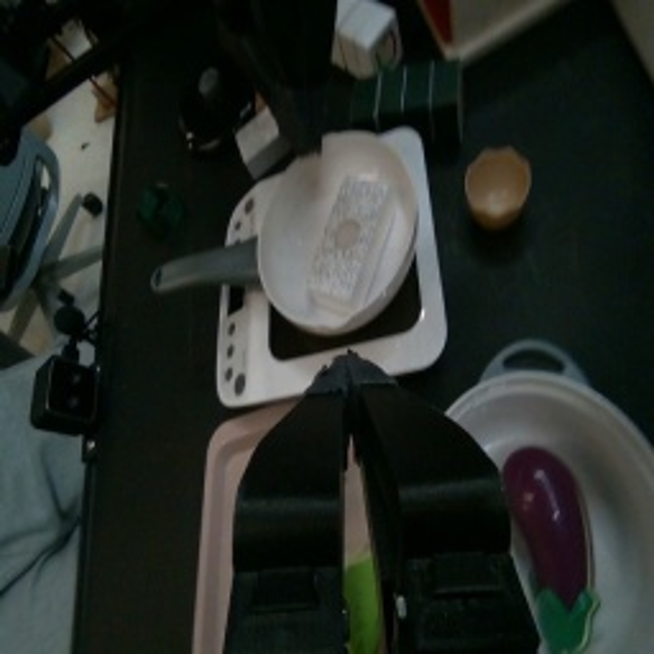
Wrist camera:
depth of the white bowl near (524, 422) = 8.9 inches
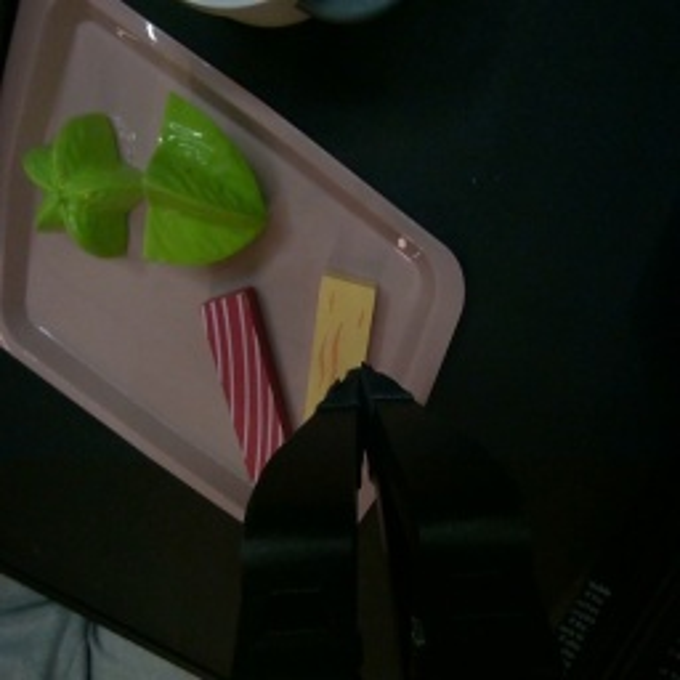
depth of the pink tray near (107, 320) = 8.6 inches
